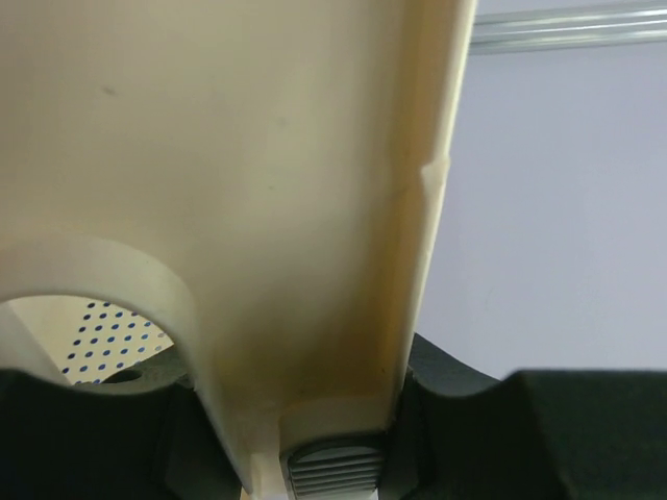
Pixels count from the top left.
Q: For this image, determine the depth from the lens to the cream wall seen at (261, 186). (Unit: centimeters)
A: 7.1 centimeters.
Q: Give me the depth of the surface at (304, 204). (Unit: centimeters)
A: 7.2 centimeters.
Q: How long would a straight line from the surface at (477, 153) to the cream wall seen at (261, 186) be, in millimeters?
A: 423 millimeters.
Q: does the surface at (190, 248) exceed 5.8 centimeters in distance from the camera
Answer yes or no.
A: Yes.
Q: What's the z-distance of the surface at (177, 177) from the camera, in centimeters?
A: 6.9 centimeters.
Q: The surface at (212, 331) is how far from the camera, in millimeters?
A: 82 millimeters.
